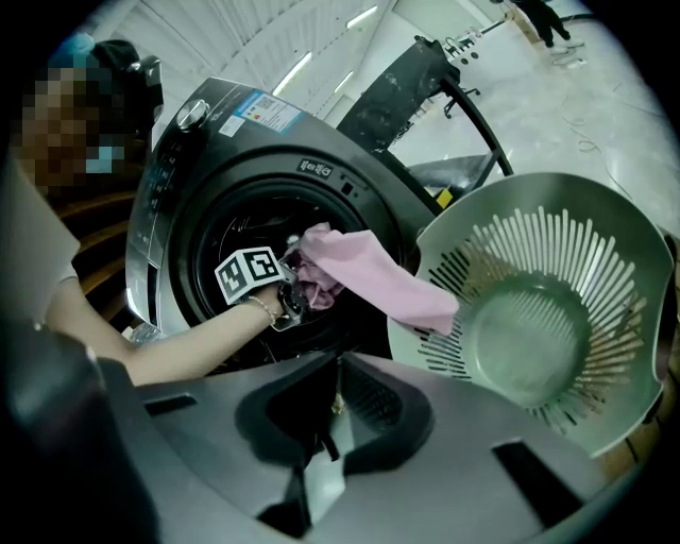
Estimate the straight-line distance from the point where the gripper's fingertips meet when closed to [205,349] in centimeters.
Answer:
18.9

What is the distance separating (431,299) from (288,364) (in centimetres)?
22.0

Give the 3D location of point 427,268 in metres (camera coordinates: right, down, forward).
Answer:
(0.165, -0.012, 0.290)

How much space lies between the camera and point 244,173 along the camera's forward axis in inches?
8.55

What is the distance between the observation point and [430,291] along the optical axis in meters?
0.23

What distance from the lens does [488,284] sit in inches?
12.16

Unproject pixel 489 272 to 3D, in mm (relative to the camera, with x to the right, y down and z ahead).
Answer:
(334, -5, 291)

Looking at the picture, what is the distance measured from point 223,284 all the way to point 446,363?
42.3cm

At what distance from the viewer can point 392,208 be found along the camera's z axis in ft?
0.97

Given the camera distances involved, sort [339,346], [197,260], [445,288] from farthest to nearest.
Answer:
[339,346] > [445,288] > [197,260]

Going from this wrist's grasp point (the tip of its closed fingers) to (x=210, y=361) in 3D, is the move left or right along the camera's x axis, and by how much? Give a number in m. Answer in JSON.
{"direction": "left", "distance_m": 0.171}

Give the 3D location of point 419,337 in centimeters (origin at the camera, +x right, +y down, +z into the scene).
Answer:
(13.3, 10.9, 25.4)

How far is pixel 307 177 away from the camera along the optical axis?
0.25 m

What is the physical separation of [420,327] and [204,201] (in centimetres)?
43.8

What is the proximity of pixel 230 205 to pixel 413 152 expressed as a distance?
7.475ft

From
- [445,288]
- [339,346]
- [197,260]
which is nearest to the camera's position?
[197,260]

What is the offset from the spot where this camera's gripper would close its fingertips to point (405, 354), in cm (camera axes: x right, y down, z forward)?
(10.0, 6.5, 10.8)

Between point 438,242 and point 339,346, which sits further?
point 339,346

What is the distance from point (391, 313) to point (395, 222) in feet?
0.59

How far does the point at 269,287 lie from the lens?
0.26m

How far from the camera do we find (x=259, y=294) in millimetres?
247

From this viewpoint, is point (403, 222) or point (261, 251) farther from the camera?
point (403, 222)

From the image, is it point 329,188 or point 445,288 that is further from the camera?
point 445,288

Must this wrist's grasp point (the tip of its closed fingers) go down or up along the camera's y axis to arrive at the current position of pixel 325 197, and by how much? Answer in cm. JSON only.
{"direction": "up", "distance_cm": 19.0}

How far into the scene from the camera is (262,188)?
237mm

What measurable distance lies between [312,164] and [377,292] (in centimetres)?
24.0

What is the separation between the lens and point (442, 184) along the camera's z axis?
63.6 cm
